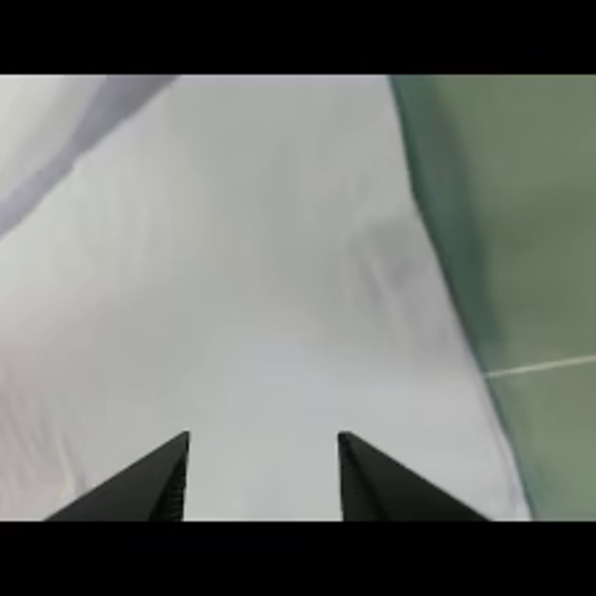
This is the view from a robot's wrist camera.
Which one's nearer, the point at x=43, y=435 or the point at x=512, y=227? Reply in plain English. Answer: Looks like the point at x=512, y=227.
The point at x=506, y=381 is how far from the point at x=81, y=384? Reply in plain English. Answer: The distance is about 25.3 cm.
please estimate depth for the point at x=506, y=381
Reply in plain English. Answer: That's 18.7 cm.
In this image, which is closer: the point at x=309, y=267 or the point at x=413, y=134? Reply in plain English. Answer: Looks like the point at x=413, y=134.
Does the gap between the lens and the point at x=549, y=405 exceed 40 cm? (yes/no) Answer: No.
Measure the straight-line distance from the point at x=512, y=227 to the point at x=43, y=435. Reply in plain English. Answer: Close to 34.8 cm.
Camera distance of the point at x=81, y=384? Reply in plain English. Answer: The point at x=81, y=384 sits about 36.2 cm away.
